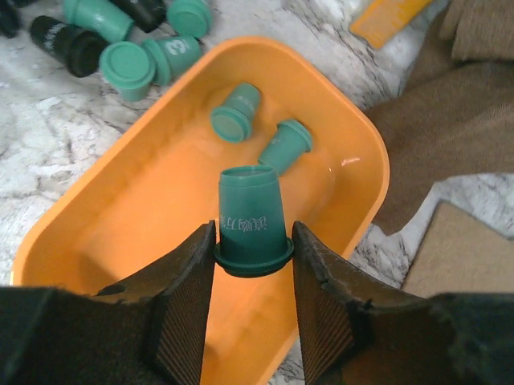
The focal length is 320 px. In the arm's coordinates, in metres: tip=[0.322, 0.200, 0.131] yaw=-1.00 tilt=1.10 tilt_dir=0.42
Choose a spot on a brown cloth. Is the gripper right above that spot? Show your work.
Brown cloth: pixel (448, 127)
Where the gripper would land: (246, 232)
Gap right in the picture: about 0.156 m
Gap up in the picture: about 0.080 m
Picture right, in the arm's axes = (cos(yaw), sin(yaw)) = (cos(-1.00), sin(-1.00)) = (0.540, -0.841)
Picture up, in the arm's axes = (-sin(yaw), cos(yaw)) = (0.841, 0.540)
Move = gap right * picture right + gap up * picture up = 0.156 * (0.540, -0.841) + 0.080 * (0.841, 0.540) = (0.152, -0.088) m
Goal = tip + move = (0.322, 0.200) + (0.152, -0.088) = (0.474, 0.112) m
Distance to move = sqrt(0.152^2 + (-0.088)^2) = 0.176 m
Lined up (within 0.02 m)? 0.176 >= 0.02, so no
